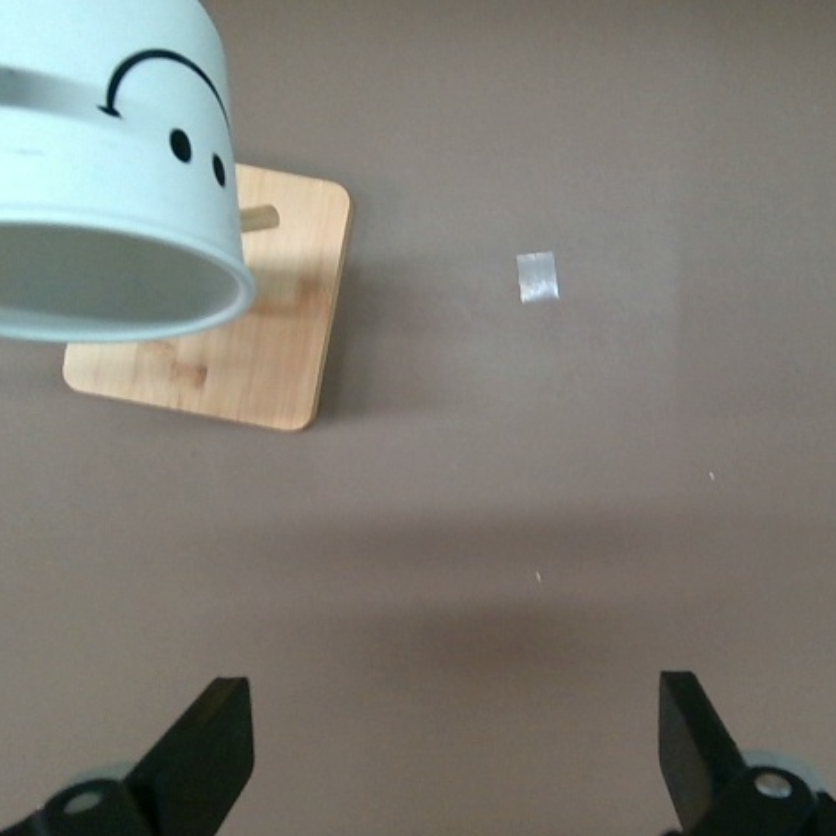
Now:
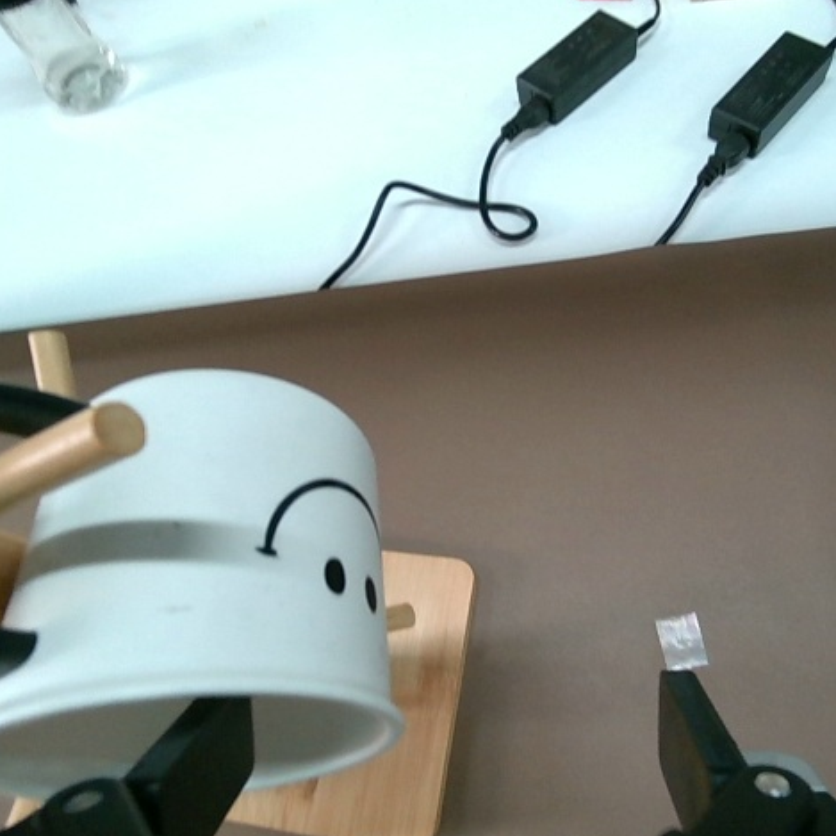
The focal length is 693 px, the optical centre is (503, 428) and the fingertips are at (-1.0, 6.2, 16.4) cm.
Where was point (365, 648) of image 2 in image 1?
[213, 213]
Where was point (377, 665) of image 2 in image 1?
[226, 230]
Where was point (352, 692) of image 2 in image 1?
[202, 245]
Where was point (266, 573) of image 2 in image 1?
[111, 131]
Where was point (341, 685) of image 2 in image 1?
[192, 237]
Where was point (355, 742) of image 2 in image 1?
[217, 303]
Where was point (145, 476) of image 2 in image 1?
out of view
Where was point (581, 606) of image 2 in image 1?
[451, 238]
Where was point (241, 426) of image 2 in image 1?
out of view
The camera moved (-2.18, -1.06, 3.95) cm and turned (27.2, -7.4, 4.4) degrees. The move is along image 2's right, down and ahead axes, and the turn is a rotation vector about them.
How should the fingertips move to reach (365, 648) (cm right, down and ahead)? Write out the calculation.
In image 1: (213, 213)
Lens distortion: small
Corrected for the turn = (213, 213) rotated by (-27.2, 7.4, -4.4) degrees = (318, 570)
Disparity in y = 570 - 648 = -78 px
Pixels from centre = 570 - 428 = 142 px
Depth = (focal length × move down - pixels from centre × move ahead) / disparity = (693 × (-1.06) - 142 × 3.95) / (-78) = (-734.58 - 560.9) / (-78) = -1295.48 / (-78) = 16.6 cm
Right of the camera = (x - centre x) × depth / focal length = (365 - 503) × 16.6 / 693 = -3.3 cm
Down from the camera = (y - centre y) × depth / focal length = (648 - 428) × 16.6 / 693 = 5.3 cm
From the fingertips = (right, down, depth) - fingertips = (-3.3, 5.3, 16.6) - (-1.0, 6.2, 16.4) = (-2.3, -0.9, 0.2) cm
If I closed now, would that point be between the fingertips? maybe
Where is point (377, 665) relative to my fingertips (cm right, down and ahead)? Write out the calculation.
In image 1: (226, 230)
Lens distortion: small
Corrected for the turn = (226, 230) rotated by (-27.2, 7.4, -4.4) degrees = (328, 585)
Disparity in y = 585 - 665 = -80 px
Pixels from centre = 585 - 428 = 157 px
Depth = (focal length × move down - pixels from centre × move ahead) / disparity = (693 × (-1.06) - 157 × 3.95) / (-80) = (-734.58 - 620.15) / (-80) = -1354.73 / (-80) = 16.9 cm
Right of the camera = (x - centre x) × depth / focal length = (377 - 503) × 16.9 / 693 = -3.1 cm
Down from the camera = (y - centre y) × depth / focal length = (665 - 428) × 16.9 / 693 = 5.8 cm
From the fingertips = (right, down, depth) - fingertips = (-3.1, 5.8, 16.9) - (-1.0, 6.2, 16.4) = (-2.1, -0.4, 0.5) cm
If I closed now, would that point be between the fingertips? maybe
